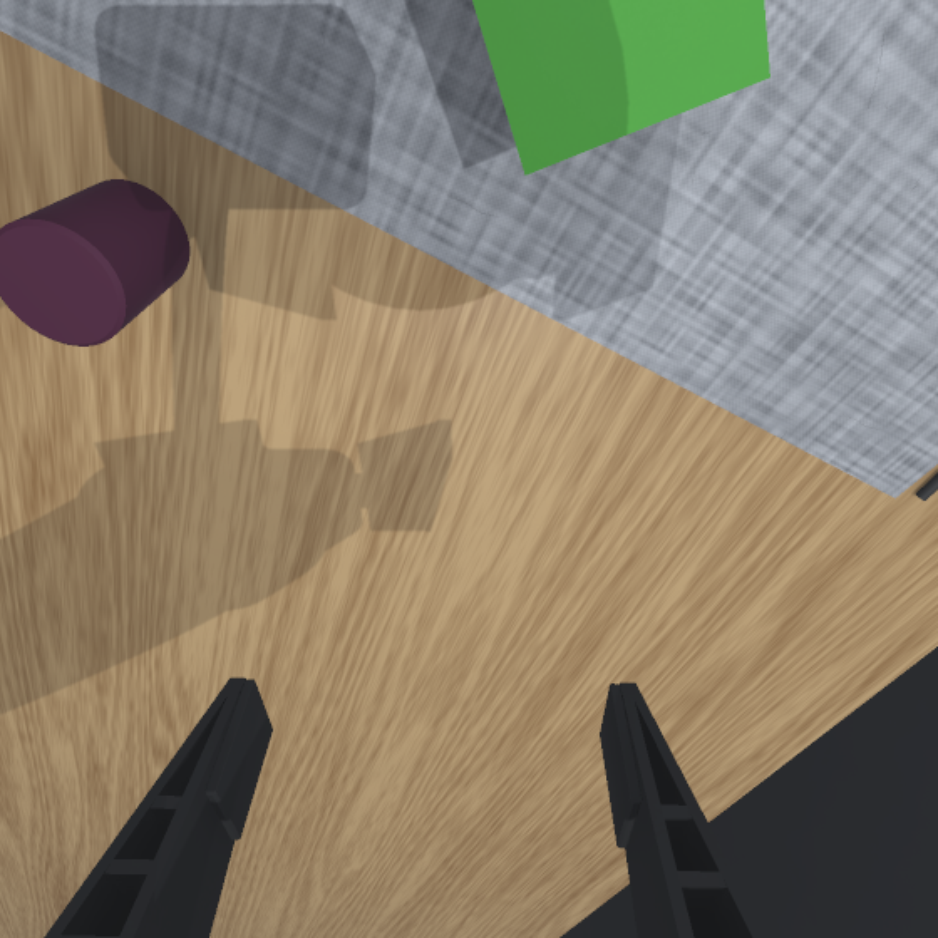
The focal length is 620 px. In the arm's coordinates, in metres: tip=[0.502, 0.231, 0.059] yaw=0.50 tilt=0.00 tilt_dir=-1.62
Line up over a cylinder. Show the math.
Cylinder: at (91, 262)
Where the gripper would land: (460, 369)
Error right in the picture: about -0.092 m
Error up in the picture: about 0.055 m
Picture right, in the arm's axes = (cos(yaw), sin(yaw)) = (cos(0.50), sin(0.50)) = (0.878, 0.479)
Picture up, in the arm's axes = (-sin(yaw), cos(yaw)) = (-0.479, 0.878)
Move = error right * picture right + error up * picture up = -0.092 * (0.878, 0.479) + 0.055 * (-0.479, 0.878) = (-0.107, 0.004) m
Goal = tip + move = (0.502, 0.231) + (-0.107, 0.004) = (0.395, 0.235) m
Length of the move = sqrt((-0.107)^2 + 0.004^2) = 0.107 m
Lined up before the move (within 0.02 m)? 0.107 >= 0.02, so no
